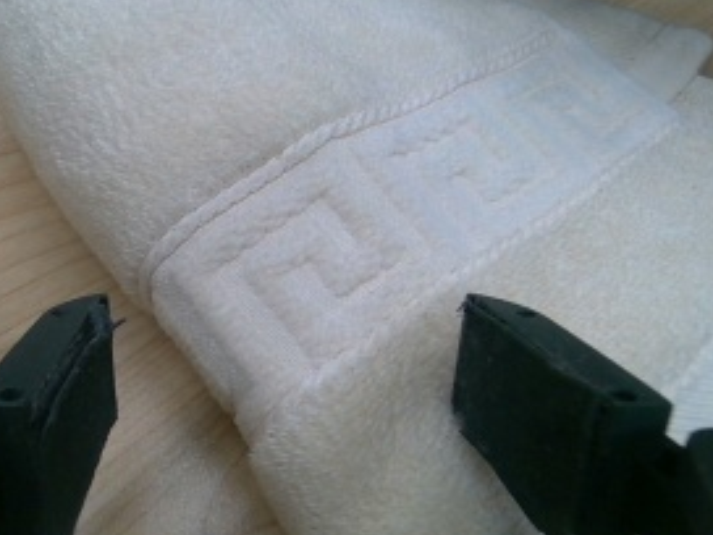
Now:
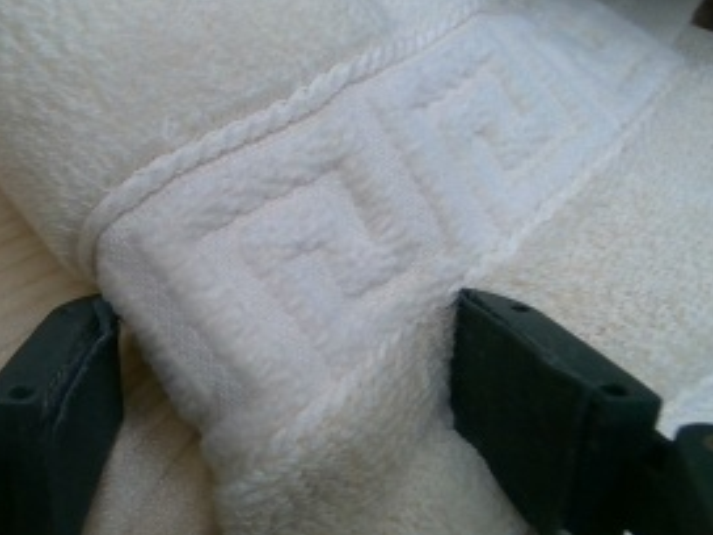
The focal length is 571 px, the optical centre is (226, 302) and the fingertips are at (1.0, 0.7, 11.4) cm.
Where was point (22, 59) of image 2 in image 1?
[93, 158]
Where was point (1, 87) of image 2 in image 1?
[82, 180]
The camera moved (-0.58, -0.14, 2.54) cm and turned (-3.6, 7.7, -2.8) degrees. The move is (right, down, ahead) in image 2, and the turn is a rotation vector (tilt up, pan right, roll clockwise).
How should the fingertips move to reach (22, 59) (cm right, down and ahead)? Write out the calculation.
In image 1: (93, 158)
Lens distortion: small
Without the rotation = (93, 158) rotated by (3.6, -7.7, 2.8) degrees = (14, 104)
Shift in y = 104 − 59 = 45 px
Pixels from centre = 104 − 302 = -198 px
Depth = (focal length × move down − pixels from centre × move ahead) ÷ shift = (571 × (-0.14) − (-198) × 2.54) ÷ 45 = (-79.94 − (-502.92)) ÷ 45 = 422.98 ÷ 45 = 9.4 cm
Right of the camera = (x − centre x) × depth ÷ focal length = (22 − 226) × 9.4 ÷ 571 = -3.4 cm
Down from the camera = (y − centre y) × depth ÷ focal length = (59 − 302) × 9.4 ÷ 571 = -4.0 cm
Offset = (right, down, depth) − fingertips = (-3.4, -4.0, 9.4) − (1.0, 0.7, 11.4) = (-4.4, -4.7, -2.0) cm
Between the fingers? no
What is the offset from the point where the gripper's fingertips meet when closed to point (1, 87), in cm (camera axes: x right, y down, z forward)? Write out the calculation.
In image 1: (82, 180)
Lens distortion: small
Without the rotation = (82, 180) rotated by (3.6, -7.7, 2.8) degrees = (1, 126)
Shift in y = 126 − 87 = 39 px
Pixels from centre = 126 − 302 = -176 px
Depth = (focal length × move down − pixels from centre × move ahead) ÷ shift = (571 × (-0.14) − (-176) × 2.54) ÷ 39 = (-79.94 − (-447.04)) ÷ 39 = 367.1 ÷ 39 = 9.4 cm
Right of the camera = (x − centre x) × depth ÷ focal length = (1 − 226) × 9.4 ÷ 571 = -3.7 cm
Down from the camera = (y − centre y) × depth ÷ focal length = (87 − 302) × 9.4 ÷ 571 = -3.5 cm
Offset = (right, down, depth) − fingertips = (-3.7, -3.5, 9.4) − (1.0, 0.7, 11.4) = (-4.7, -4.2, -2.0) cm
Between the fingers? no
